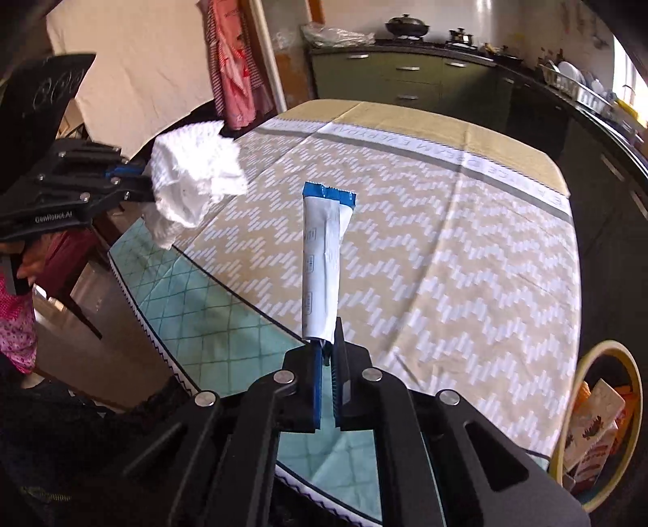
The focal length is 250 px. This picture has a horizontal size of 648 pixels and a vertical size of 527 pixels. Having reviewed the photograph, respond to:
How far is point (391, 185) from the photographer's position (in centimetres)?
29.2

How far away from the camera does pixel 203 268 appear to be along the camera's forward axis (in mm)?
255

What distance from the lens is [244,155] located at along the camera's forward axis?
1.352 ft

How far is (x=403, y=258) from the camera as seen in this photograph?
0.22m

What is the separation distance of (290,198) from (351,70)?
1588mm

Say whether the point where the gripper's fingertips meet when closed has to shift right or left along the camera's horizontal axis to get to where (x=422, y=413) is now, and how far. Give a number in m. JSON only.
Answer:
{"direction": "right", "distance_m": 0.031}

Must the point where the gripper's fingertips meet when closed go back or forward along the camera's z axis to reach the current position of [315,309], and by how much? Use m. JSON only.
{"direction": "back", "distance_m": 0.023}

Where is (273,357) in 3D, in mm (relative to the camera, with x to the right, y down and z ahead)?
(-38, 71, 186)

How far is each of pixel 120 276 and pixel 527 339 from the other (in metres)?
0.49

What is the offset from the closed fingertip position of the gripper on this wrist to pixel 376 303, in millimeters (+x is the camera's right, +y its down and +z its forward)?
(44, -7, 72)

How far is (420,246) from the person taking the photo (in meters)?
0.23

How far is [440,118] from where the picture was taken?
0.42 m

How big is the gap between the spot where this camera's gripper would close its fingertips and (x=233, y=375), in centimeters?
10.2

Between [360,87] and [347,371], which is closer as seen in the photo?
[347,371]

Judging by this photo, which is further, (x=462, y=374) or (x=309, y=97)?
(x=309, y=97)

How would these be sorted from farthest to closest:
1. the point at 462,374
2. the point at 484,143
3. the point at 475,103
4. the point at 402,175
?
the point at 475,103 > the point at 484,143 > the point at 402,175 > the point at 462,374

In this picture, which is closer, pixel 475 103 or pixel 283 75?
pixel 283 75

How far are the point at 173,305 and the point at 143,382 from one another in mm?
946

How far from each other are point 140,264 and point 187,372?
194mm

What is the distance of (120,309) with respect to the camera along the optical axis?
1.05m

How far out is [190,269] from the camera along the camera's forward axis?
0.846ft

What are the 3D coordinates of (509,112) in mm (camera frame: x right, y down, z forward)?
(1099, -908, 928)

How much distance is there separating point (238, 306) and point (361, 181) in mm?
211

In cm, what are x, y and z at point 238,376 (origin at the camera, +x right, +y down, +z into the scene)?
(-6.6, 8.7, 17.9)

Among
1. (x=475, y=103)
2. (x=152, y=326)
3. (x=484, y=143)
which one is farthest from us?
(x=475, y=103)

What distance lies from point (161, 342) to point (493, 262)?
34.1 cm

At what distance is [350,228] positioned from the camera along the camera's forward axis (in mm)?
257
